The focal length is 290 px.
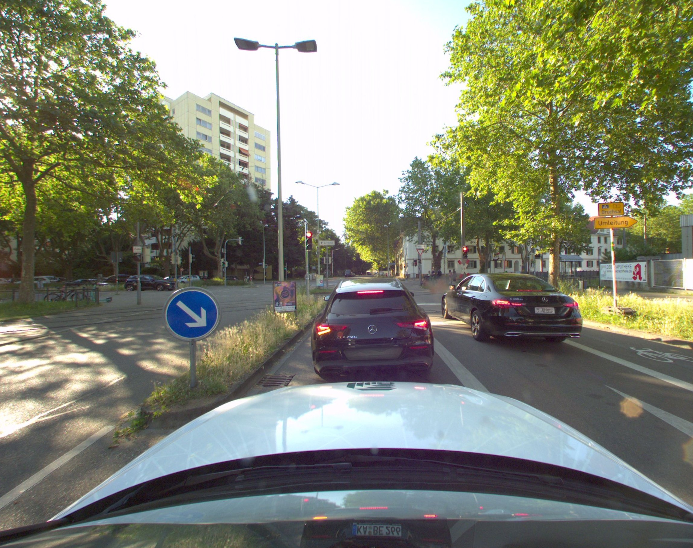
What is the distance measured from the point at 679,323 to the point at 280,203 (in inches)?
422

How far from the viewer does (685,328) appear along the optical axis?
20.2 feet

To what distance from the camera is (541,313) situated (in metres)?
5.05

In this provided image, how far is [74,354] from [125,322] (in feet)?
15.1

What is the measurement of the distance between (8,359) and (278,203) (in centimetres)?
650

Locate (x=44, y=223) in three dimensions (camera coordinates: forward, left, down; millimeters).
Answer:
(18081, 17271, -2893)

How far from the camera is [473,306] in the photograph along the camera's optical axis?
20.4ft

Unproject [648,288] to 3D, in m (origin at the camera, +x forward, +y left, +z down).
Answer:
(16.38, -18.30, 0.84)

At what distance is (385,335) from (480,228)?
102 ft

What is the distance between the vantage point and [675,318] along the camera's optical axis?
7.04 m

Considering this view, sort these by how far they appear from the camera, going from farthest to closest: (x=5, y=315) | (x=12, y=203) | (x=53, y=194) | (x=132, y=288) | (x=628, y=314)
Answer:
(x=132, y=288) > (x=12, y=203) > (x=53, y=194) > (x=5, y=315) > (x=628, y=314)

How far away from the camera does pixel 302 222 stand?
65.4 m

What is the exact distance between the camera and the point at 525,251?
5912 cm

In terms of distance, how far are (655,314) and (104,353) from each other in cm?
1358

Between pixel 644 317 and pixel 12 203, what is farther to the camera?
pixel 12 203

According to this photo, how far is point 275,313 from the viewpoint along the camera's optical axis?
844cm

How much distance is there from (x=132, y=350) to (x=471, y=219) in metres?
32.8

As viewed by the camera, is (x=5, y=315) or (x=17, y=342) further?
(x=5, y=315)

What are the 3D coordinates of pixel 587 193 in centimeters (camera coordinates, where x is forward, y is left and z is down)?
(1644, -1448, -478)

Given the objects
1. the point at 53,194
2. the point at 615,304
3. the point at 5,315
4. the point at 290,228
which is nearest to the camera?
the point at 615,304

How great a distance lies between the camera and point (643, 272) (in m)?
16.7

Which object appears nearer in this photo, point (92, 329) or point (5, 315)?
point (92, 329)

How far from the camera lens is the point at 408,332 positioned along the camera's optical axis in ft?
12.2
